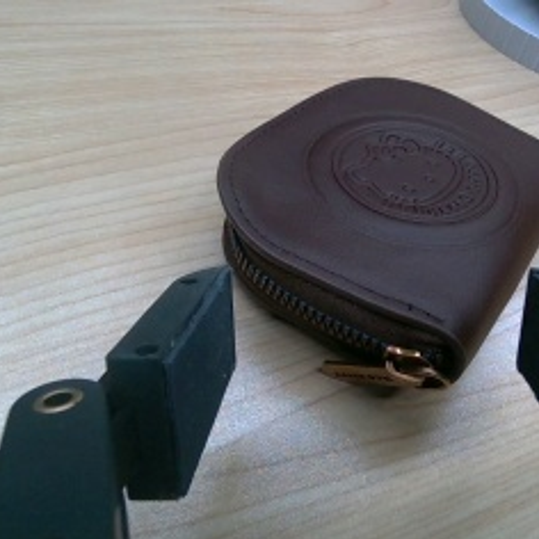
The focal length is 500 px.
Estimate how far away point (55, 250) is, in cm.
14.8
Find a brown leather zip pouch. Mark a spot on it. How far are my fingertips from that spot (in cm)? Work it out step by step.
Where the fingertips would meet: pixel (373, 307), depth ≈ 11.4 cm
Brown leather zip pouch: pixel (396, 195), depth ≈ 13.5 cm
Ahead = object depth − fingertip depth = 13.5 − 11.4 = 2.1 cm
Right of the fingertips ≈ 0.8 cm
Down from the fingertips ≈ -2.9 cm
Straight-line distance = √(ahead² + right² + down²) = √(2.1² + 0.8² + (-2.9)²) = 3.7 cm
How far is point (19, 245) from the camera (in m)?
0.147
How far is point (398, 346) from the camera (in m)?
0.112
